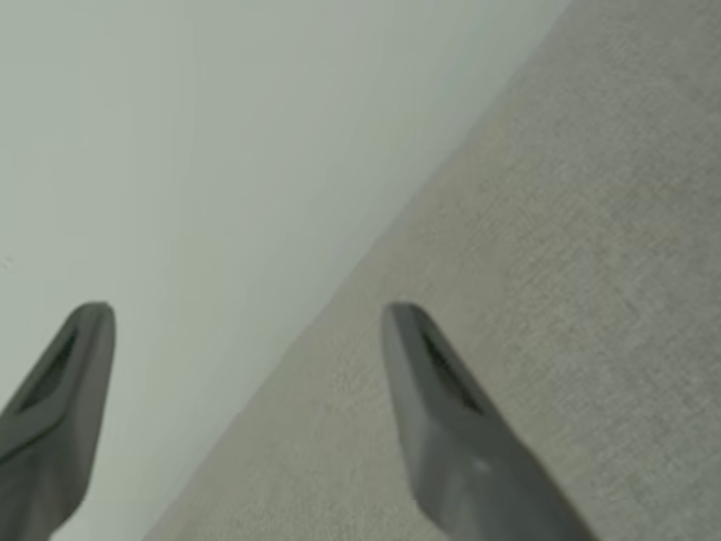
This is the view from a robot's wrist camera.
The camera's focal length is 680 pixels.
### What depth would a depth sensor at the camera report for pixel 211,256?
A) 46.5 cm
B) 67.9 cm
B

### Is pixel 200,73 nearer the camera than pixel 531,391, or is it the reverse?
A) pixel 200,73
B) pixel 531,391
B

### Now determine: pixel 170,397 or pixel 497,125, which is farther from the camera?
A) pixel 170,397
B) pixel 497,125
A

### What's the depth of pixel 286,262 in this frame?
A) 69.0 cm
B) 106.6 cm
A

